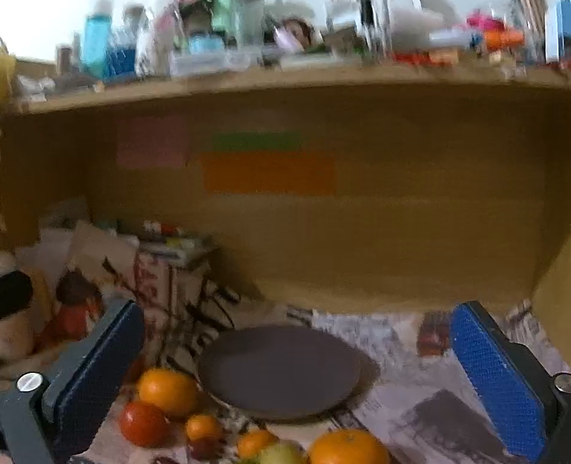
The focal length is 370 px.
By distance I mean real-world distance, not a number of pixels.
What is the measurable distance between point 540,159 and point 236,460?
51.5 cm

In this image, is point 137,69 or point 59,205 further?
point 59,205

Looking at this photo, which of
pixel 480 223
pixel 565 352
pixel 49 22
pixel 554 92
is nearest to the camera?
pixel 554 92

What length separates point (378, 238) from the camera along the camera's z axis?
507 millimetres

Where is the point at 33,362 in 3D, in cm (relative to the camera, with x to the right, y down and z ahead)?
(-31.7, 17.1, 36.2)

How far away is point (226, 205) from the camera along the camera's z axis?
21.90 inches

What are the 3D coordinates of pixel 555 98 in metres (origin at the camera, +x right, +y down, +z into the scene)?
(0.291, -0.138, 0.298)

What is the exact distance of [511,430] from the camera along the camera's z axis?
0.219ft

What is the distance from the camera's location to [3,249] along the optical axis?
435 millimetres

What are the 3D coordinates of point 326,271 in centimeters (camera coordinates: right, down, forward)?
(6.0, 5.9, 54.0)

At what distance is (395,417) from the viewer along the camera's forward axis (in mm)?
336

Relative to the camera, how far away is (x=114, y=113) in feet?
1.866

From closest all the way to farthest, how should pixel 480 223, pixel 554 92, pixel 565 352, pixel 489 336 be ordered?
pixel 489 336 < pixel 554 92 < pixel 565 352 < pixel 480 223

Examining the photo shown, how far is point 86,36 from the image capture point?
1.396ft

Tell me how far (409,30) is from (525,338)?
0.432 meters

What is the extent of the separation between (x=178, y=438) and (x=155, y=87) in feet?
1.106

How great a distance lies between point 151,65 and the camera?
33.9 centimetres

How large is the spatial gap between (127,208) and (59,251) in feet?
0.499

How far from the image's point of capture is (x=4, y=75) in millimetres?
359

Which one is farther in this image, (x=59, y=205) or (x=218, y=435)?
(x=59, y=205)

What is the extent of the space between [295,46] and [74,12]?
53.8 cm

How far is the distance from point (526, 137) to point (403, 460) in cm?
42.4
